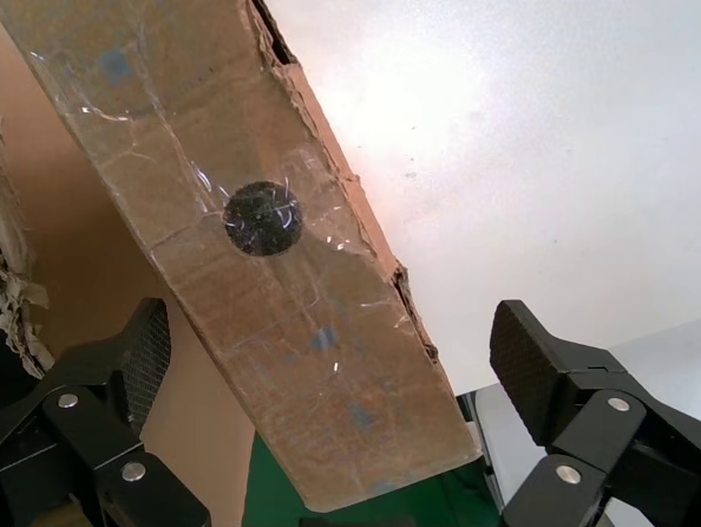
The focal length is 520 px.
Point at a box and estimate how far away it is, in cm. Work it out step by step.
Position in the image: (272, 272)
Opposite edges: (160, 274), (343, 159)
Size in pixels = sqrt((343 - 160)^2 + (274 - 159)^2) = 216 px
Real size ≈ 5.5 cm
Depth = focal length * real size / size in pixels = 520 * 5.5 / 216 = 13.2 cm
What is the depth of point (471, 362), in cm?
40.6
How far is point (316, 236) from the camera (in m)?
0.127
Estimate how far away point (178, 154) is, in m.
0.121
